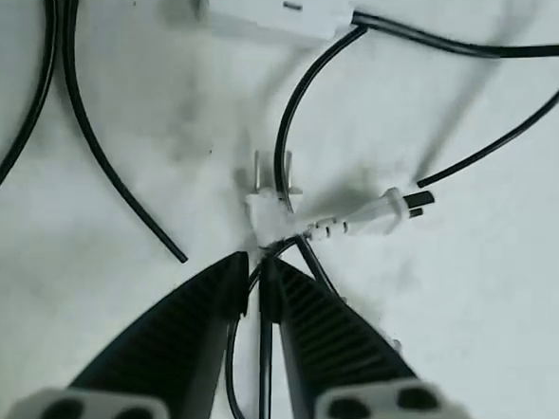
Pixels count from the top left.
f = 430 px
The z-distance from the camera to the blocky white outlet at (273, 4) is 15.0 cm.
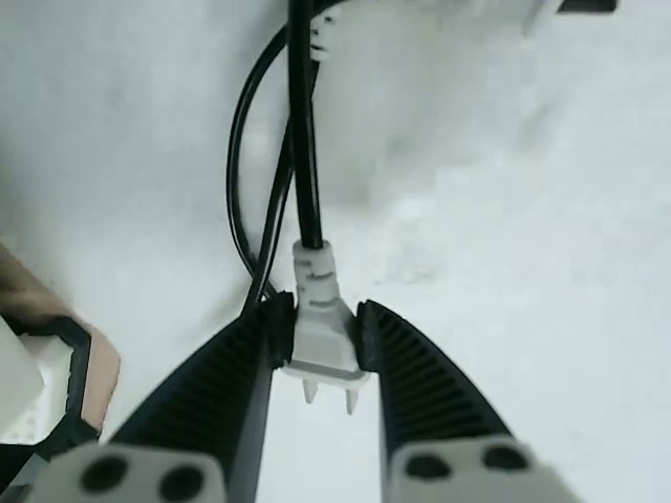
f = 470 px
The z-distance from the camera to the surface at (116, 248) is 16.9 cm.
